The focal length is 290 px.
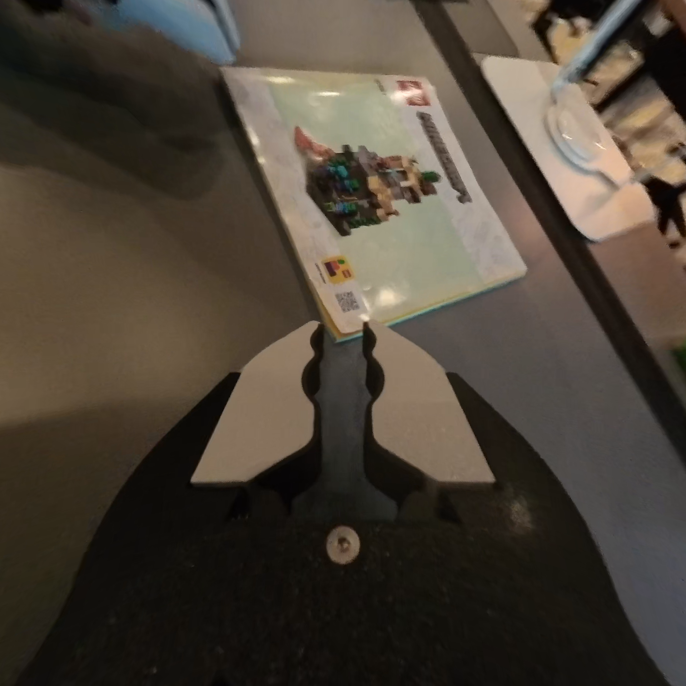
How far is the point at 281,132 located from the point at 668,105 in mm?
3967

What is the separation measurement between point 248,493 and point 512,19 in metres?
0.582

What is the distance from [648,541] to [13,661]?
1.126ft

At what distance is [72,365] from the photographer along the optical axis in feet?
0.408

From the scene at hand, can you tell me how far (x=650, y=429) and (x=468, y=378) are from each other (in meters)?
0.180

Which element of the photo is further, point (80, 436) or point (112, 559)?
point (80, 436)

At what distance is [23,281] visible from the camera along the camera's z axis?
0.417ft

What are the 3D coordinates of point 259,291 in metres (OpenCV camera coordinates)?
(-0.046, -0.029, 0.160)

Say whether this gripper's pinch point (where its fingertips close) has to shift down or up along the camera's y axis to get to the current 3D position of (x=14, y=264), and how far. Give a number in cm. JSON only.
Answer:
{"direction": "up", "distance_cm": 2.6}

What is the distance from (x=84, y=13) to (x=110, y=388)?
0.180 m

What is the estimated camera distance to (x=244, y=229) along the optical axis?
168mm

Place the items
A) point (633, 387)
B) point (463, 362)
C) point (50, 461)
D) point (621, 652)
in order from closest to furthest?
point (621, 652) < point (50, 461) < point (463, 362) < point (633, 387)

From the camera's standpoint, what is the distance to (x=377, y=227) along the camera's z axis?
19.6cm

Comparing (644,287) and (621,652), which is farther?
(644,287)

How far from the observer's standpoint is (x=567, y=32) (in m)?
2.184

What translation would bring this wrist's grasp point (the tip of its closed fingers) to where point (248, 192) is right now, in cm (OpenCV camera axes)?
(-5.8, -8.3, 3.1)

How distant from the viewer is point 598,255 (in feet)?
0.917

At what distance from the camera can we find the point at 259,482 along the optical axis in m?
0.064

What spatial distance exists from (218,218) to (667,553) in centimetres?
37.5

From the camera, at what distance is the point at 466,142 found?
0.261 m

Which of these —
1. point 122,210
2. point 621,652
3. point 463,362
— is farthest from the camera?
point 463,362

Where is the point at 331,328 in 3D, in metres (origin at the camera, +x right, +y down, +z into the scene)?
(-0.007, -0.008, 0.165)

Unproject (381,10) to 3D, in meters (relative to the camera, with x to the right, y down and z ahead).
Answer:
(0.037, -0.317, 0.275)

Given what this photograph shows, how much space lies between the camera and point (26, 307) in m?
0.125

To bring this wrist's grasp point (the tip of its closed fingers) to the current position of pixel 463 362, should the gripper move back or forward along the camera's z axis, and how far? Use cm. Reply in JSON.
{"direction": "forward", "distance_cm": 4.8}

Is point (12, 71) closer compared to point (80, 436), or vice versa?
point (80, 436)

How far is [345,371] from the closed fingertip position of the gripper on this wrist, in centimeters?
3.2
